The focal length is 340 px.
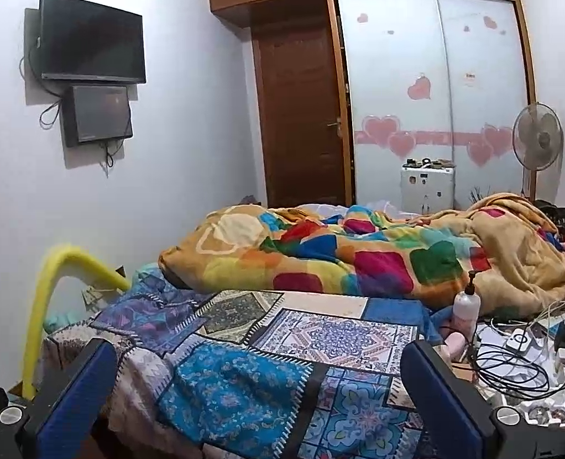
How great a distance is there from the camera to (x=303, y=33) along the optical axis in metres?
2.873

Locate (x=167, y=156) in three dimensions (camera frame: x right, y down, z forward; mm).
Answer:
(-723, -476, 2056)

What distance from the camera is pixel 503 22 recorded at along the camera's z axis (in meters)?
1.854

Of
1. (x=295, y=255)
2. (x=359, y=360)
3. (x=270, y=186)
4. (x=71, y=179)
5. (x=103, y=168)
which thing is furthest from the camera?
(x=270, y=186)

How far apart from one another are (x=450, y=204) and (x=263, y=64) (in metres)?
2.204

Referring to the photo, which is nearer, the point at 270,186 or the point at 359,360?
the point at 359,360

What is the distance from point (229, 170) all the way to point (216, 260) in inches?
76.95

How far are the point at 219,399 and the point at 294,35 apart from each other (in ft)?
10.540

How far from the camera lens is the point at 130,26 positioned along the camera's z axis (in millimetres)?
1491

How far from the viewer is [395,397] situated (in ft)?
1.633

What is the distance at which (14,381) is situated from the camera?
967 mm

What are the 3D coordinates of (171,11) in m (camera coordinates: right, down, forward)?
(-0.736, -1.542, 1.945)

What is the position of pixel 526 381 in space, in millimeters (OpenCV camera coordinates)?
(498, 291, 505)

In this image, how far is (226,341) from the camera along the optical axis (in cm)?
69.2

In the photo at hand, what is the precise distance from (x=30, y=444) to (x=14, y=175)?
141.2 cm

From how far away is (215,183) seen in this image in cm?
266.1

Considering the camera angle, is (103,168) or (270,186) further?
(270,186)

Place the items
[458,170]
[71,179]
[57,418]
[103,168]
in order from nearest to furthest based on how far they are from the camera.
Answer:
1. [57,418]
2. [71,179]
3. [103,168]
4. [458,170]

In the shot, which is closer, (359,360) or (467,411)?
(467,411)

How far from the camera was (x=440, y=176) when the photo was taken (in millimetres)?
1998

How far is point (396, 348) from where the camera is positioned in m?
0.615

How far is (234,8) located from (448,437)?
3.082 meters

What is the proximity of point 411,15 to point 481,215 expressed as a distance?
1946 mm
